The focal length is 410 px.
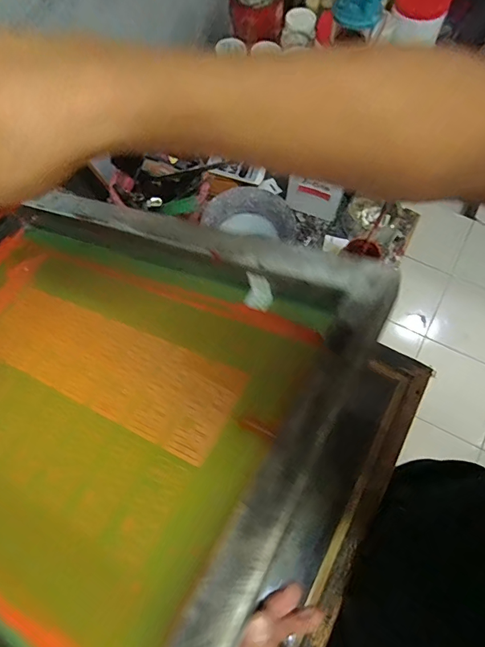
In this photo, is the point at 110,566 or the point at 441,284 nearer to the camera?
the point at 110,566

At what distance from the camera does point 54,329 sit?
0.432 meters

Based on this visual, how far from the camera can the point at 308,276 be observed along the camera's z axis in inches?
13.54

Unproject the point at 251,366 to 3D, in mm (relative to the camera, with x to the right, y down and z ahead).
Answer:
(7, 38, 350)

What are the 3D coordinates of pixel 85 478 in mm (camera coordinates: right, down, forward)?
(-135, 133, 331)

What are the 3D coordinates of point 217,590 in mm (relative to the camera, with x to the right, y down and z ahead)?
(-15, 159, 228)

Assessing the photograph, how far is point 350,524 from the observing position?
424mm

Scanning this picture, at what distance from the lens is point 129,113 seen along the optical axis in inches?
6.61

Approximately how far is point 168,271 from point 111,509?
24.2cm

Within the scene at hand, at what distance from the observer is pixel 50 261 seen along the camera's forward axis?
0.494 m

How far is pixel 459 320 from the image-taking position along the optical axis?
5.186ft

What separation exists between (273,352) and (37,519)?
0.797 feet

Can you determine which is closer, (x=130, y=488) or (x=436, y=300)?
(x=130, y=488)

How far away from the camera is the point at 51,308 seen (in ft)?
1.473

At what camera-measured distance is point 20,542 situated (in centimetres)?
31.1

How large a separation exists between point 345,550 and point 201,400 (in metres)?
0.235

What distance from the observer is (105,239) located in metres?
0.475

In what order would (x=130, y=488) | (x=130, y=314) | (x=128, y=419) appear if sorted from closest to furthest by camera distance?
(x=130, y=488) → (x=128, y=419) → (x=130, y=314)

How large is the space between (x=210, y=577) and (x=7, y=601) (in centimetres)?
18.0

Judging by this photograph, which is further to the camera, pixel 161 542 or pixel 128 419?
pixel 128 419

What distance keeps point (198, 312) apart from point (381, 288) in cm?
16.9

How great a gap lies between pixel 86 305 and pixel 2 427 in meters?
0.149

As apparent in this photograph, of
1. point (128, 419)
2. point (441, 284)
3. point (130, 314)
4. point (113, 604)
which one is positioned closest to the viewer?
point (113, 604)
